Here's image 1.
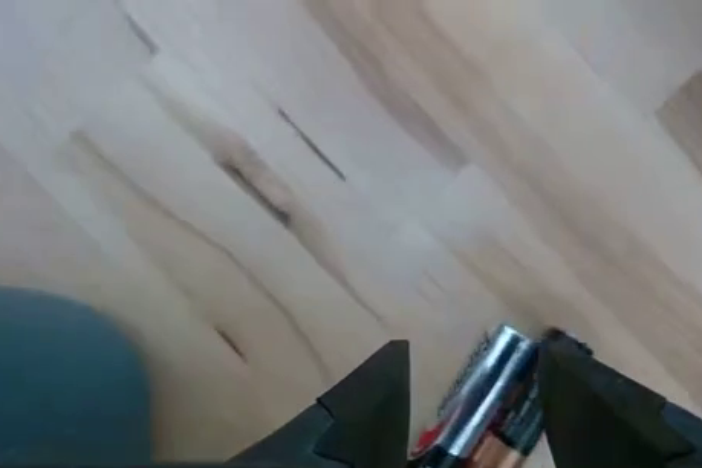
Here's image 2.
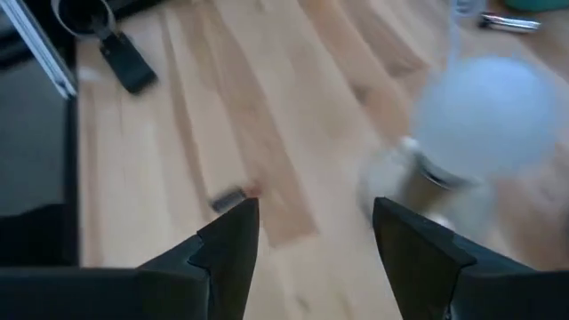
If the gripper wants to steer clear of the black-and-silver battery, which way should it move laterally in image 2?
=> left
